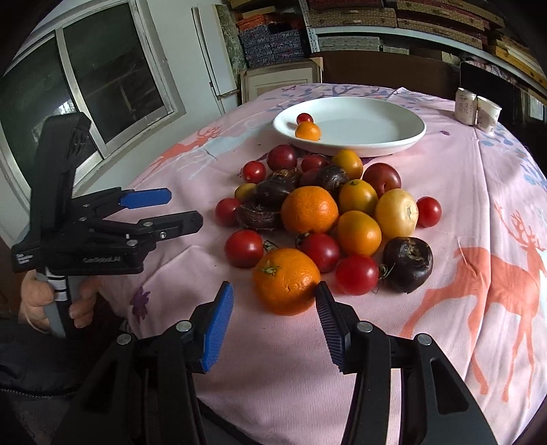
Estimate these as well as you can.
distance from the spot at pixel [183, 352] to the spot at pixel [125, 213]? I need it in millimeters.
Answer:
Straight line: 316 mm.
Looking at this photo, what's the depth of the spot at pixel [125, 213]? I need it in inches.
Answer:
The depth is 11.1 in.
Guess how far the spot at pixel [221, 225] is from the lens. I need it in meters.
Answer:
Roughly 0.222 m from the viewpoint.
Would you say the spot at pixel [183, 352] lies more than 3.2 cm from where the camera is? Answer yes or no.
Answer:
Yes
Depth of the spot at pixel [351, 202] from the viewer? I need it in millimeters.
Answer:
I'd say 171 mm.
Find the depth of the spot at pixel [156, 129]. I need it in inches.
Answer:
I'd estimate 41.9 in.
